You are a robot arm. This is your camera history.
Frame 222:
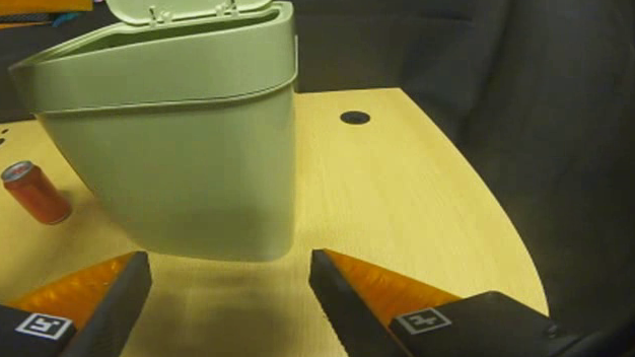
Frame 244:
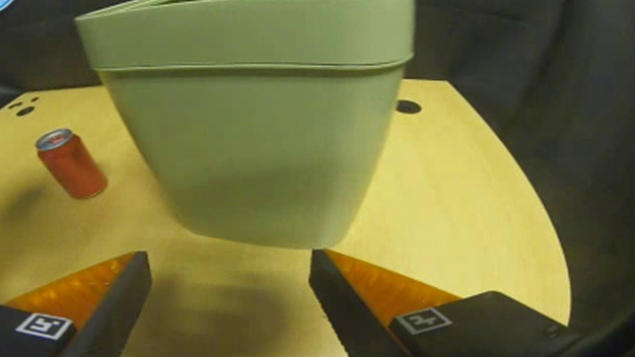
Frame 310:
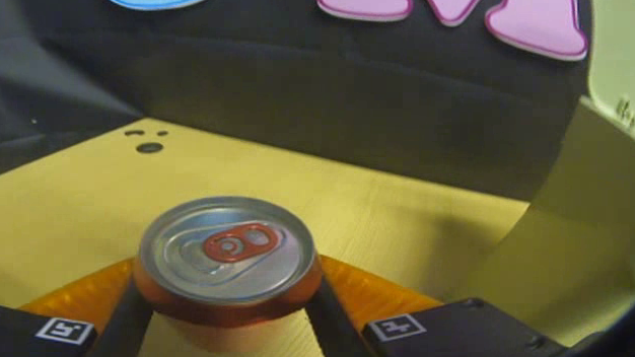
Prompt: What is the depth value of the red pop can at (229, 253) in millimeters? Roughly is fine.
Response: 107 millimeters

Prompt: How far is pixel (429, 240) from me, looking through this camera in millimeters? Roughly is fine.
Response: 456 millimeters

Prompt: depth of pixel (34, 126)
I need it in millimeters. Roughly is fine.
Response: 592 millimeters

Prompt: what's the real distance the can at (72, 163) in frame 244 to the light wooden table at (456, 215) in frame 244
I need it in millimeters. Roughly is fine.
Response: 507 millimeters

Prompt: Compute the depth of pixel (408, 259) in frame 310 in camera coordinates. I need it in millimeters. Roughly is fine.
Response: 417 millimeters

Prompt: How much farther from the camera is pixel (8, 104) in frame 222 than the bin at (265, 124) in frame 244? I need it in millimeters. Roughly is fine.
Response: 323 millimeters

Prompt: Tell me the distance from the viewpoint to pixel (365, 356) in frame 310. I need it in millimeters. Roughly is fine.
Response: 77 millimeters

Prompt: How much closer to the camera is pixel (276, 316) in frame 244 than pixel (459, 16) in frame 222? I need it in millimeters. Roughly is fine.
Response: 266 millimeters

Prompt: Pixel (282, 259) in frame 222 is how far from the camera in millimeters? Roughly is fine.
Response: 355 millimeters

